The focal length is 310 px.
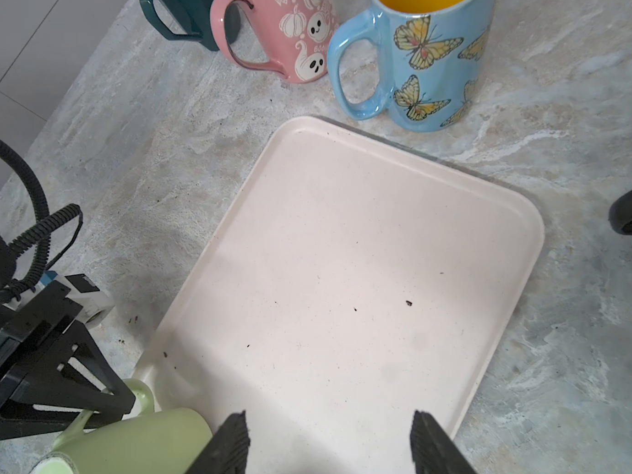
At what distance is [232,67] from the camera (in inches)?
16.40

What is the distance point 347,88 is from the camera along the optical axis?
349mm

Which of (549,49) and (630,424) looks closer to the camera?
(630,424)

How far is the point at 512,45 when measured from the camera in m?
0.302

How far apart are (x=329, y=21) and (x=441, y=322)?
0.290m

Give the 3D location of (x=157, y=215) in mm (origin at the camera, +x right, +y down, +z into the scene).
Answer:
(-188, -22, 378)

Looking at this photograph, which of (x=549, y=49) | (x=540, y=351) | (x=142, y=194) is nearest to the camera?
(x=540, y=351)

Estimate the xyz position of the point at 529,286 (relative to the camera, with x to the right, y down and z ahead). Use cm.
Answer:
(16.7, 3.7, 23.2)

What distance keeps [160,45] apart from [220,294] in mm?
382

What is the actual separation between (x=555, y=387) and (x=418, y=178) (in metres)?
0.185

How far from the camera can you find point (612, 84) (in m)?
0.261

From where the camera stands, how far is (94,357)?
251mm

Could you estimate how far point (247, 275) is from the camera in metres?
0.311

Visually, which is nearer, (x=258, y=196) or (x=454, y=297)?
(x=454, y=297)

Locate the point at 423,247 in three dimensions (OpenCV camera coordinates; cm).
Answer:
(9.4, 1.0, 26.4)

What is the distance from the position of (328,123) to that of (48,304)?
0.896ft

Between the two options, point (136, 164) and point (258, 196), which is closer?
point (258, 196)

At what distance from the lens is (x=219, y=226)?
1.075 ft

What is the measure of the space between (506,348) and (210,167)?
34.6cm

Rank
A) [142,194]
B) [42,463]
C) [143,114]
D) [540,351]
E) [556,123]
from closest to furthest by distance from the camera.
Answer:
[42,463], [540,351], [556,123], [142,194], [143,114]

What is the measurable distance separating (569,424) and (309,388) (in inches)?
7.50

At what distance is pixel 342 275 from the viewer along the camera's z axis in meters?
0.280

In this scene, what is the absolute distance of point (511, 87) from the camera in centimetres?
28.9
